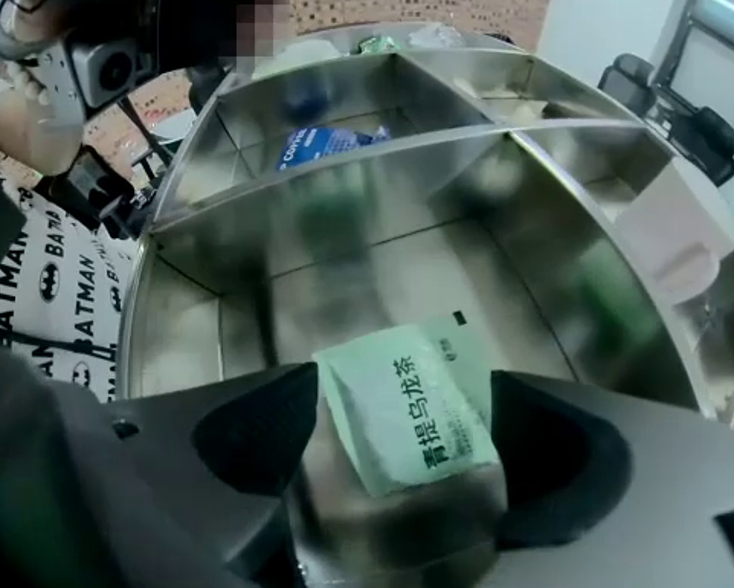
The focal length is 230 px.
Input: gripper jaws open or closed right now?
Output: The jaws are open, spread apart on either side of the frame.
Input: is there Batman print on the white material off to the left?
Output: Yes, the white material on the left has Batman lettering and bat logos.
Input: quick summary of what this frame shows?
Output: A gripper is reaching into a divided shiny metal bin with a pale green packet between its jaws and a blue packet in a compartment behind.
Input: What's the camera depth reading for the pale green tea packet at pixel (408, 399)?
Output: 0.118 metres
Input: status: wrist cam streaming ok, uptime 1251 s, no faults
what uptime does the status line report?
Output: 1251 s
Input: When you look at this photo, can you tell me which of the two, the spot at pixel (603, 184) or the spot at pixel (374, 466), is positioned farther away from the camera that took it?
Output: the spot at pixel (603, 184)
